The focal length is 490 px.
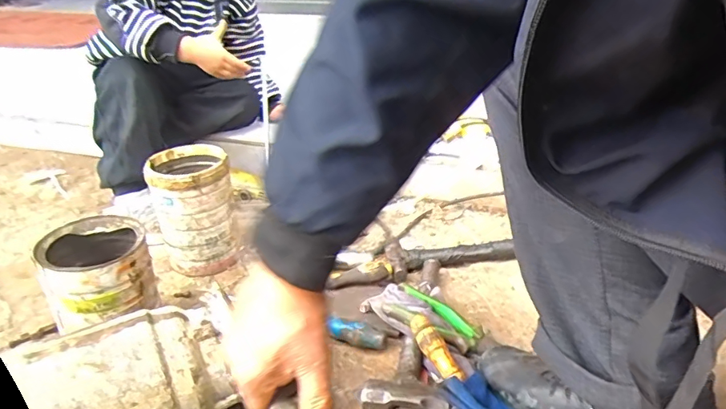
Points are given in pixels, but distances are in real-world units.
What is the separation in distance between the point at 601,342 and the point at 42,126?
1403mm

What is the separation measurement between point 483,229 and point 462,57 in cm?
66.9

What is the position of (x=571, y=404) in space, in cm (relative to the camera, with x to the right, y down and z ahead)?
(21.6, 20.7, 50.8)

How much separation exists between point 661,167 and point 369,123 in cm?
16.7

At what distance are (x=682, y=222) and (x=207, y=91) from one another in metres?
1.02

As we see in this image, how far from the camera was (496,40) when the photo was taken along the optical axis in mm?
323

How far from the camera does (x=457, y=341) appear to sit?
64.2cm

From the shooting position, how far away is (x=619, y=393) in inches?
17.40

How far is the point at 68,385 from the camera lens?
0.46 metres

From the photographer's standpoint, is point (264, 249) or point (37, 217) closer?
point (264, 249)

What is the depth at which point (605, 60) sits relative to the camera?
7.72 inches

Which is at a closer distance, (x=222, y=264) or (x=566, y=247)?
(x=566, y=247)

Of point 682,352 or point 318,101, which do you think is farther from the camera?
point 682,352

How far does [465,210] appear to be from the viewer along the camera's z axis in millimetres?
993

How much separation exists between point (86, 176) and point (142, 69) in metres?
0.41

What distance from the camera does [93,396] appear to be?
46.4 centimetres

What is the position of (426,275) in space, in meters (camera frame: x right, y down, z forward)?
(0.104, 0.116, 0.803)

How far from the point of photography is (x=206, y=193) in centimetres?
77.5

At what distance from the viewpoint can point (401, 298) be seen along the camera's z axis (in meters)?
0.70

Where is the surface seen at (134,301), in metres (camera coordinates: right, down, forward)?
(-0.296, 0.125, 0.634)

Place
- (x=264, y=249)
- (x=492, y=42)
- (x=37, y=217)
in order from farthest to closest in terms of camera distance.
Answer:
(x=37, y=217), (x=264, y=249), (x=492, y=42)

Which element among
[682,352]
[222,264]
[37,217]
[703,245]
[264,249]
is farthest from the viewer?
[37,217]

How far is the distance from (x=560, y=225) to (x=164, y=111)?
0.90m
